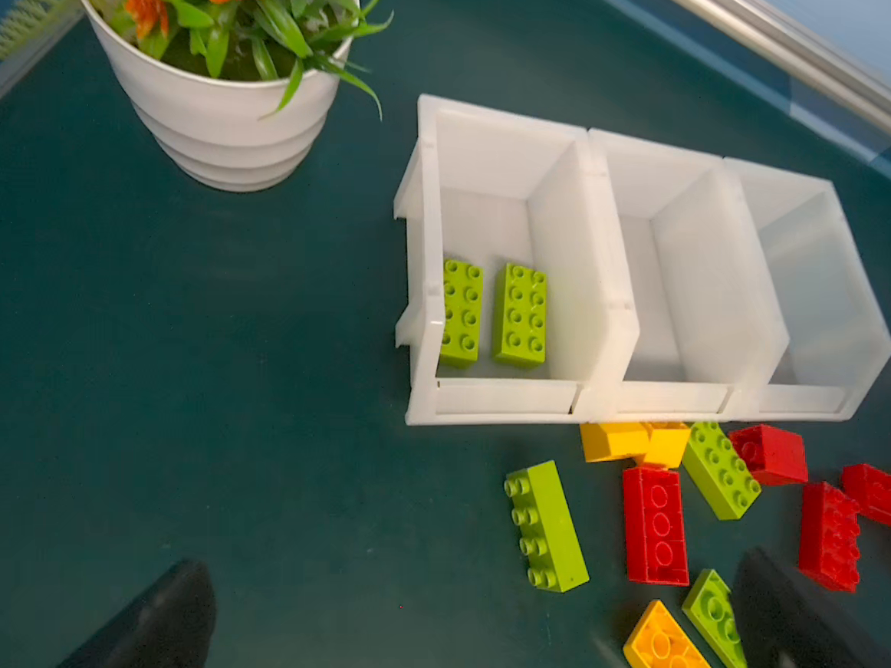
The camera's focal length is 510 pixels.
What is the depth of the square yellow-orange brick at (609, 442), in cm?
33.2
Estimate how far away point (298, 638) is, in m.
0.257
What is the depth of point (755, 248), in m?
0.363
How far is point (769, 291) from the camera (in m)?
0.351
